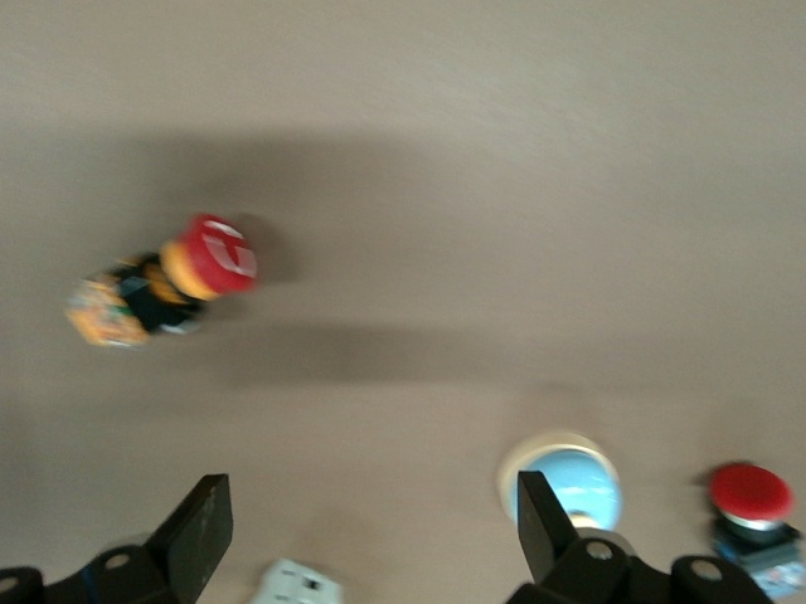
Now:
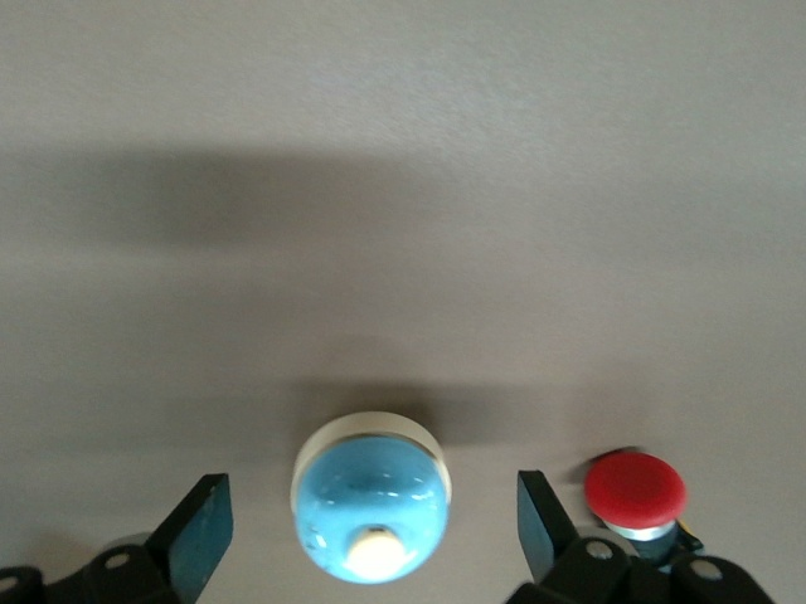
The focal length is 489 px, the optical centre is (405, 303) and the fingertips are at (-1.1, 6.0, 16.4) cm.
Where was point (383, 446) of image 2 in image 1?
[571, 455]
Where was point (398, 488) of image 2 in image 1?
[586, 484]
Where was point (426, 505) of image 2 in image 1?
[603, 496]
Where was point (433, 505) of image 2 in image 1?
[607, 496]
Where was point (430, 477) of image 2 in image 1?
[603, 477]
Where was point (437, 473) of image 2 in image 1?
[608, 474]
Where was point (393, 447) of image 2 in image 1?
[576, 456]
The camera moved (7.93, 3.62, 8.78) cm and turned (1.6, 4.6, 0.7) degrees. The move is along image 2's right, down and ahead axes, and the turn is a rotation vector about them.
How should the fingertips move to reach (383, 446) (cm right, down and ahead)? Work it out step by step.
Match in image 1: (571, 455)
Lens distortion: small
Corrected for the turn = (571, 455) rotated by (-1.6, -4.6, -0.7) degrees = (531, 465)
Parallax in x = 531 - 383 = 148 px
Pixels from centre = 531 - 405 = 126 px
Depth = (focal length · move right - pixels from centre · move ahead) / parallax = (489 · 7.93 - 126 · 8.78) / 148 = (3877.77 - 1106.28) / 148 = 2771.49 / 148 = 18.7 cm
Right of the camera = (x - centre x) · depth / focal length = (383 - 405) · 18.7 / 489 = -0.8 cm
Down from the camera = (y - centre y) · depth / focal length = (446 - 303) · 18.7 / 489 = 5.5 cm
From the fingertips = (right, down, depth) - fingertips = (-0.8, 5.5, 18.7) - (-1.1, 6.0, 16.4) = (0.3, -0.5, 2.3) cm
Is that point where the fingertips would close? no
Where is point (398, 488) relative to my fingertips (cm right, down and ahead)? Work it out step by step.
Match in image 1: (586, 484)
Lens distortion: small
Corrected for the turn = (586, 484) rotated by (-1.6, -4.6, -0.7) degrees = (546, 493)
Parallax in x = 546 - 398 = 148 px
Pixels from centre = 546 - 405 = 141 px
Depth = (focal length · move right - pixels from centre · move ahead) / parallax = (489 · 7.93 - 141 · 8.78) / 148 = (3877.77 - 1237.98) / 148 = 2639.79 / 148 = 17.8 cm
Right of the camera = (x - centre x) · depth / focal length = (398 - 405) · 17.8 / 489 = -0.3 cm
Down from the camera = (y - centre y) · depth / focal length = (488 - 303) · 17.8 / 489 = 6.7 cm
From the fingertips = (right, down, depth) - fingertips = (-0.3, 6.7, 17.8) - (-1.1, 6.0, 16.4) = (0.8, 0.7, 1.4) cm
Is that point where the fingertips would close? maybe
